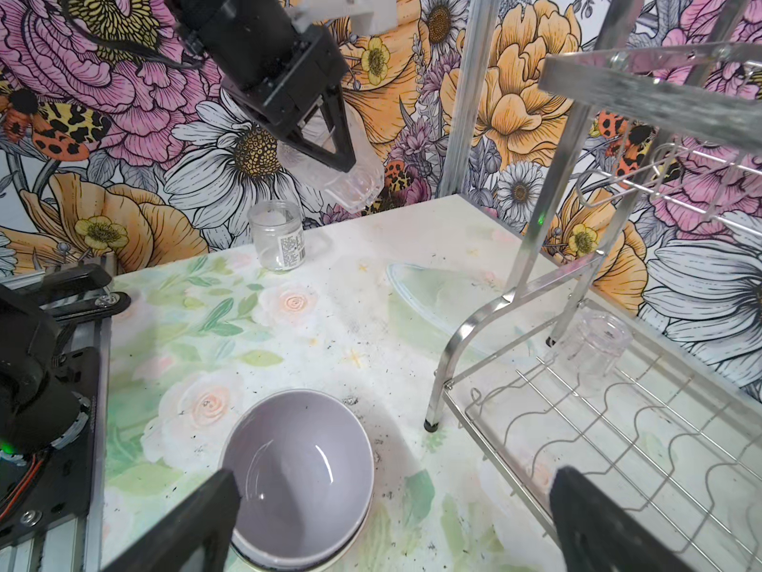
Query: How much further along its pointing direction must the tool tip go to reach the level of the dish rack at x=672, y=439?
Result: ~8.1 inches
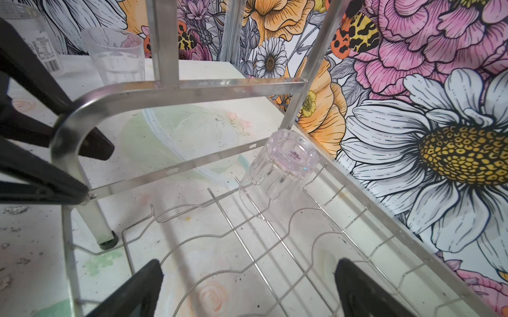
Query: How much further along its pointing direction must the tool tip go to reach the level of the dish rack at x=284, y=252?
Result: ~3.8 inches
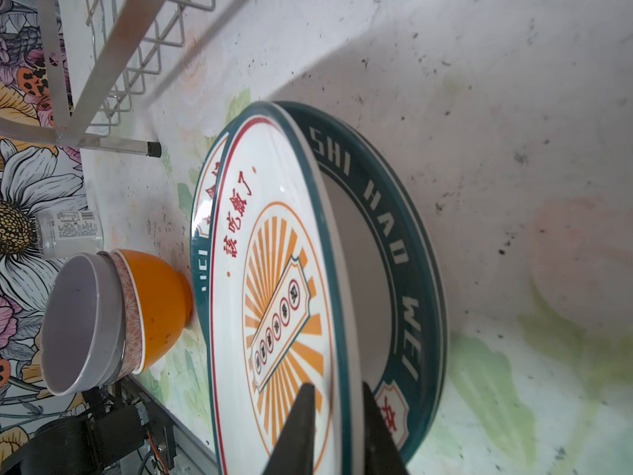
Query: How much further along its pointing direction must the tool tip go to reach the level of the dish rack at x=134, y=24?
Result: ~3.6 inches
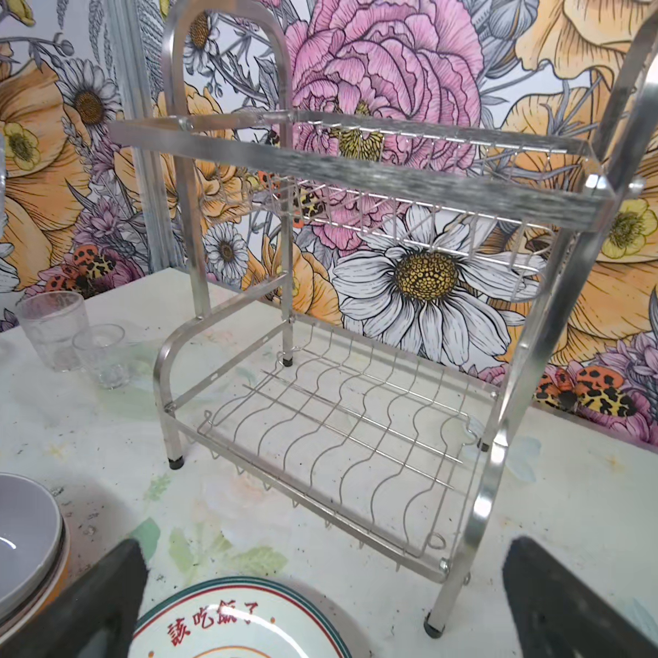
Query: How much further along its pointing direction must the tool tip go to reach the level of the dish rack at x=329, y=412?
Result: ~14.2 inches
